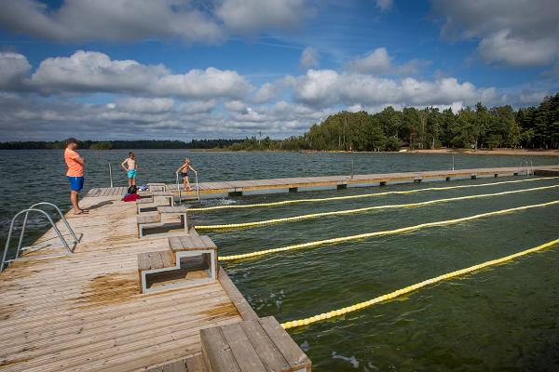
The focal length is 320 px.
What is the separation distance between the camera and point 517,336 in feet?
16.9

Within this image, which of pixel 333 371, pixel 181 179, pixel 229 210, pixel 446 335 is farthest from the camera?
pixel 181 179

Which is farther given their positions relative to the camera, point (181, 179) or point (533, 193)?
point (181, 179)

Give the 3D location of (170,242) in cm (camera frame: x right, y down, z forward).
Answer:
(-184, 95, 538)

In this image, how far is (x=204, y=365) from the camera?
3039 millimetres

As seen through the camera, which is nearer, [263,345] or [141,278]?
[263,345]

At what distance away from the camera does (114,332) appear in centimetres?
380

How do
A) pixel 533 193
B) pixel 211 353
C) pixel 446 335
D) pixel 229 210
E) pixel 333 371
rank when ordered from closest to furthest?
pixel 211 353, pixel 333 371, pixel 446 335, pixel 229 210, pixel 533 193

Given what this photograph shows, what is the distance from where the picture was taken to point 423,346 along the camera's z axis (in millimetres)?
4863

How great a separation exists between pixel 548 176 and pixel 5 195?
4221 cm

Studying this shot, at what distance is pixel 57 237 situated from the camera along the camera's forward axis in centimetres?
764

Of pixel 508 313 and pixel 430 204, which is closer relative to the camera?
pixel 508 313

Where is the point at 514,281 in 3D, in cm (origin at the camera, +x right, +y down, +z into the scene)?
(527, 214, 711)

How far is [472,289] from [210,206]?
433 inches

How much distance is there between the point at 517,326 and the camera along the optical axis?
17.7 ft

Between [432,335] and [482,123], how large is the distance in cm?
9080

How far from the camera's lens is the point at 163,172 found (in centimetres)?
4072

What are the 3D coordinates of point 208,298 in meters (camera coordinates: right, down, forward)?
(-1.05, 1.67, 4.68)

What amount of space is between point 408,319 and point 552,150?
9072 cm

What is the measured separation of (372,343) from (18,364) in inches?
176

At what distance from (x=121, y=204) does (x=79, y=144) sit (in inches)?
139

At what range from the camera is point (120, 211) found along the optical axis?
10.8 m

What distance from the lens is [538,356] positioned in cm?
469
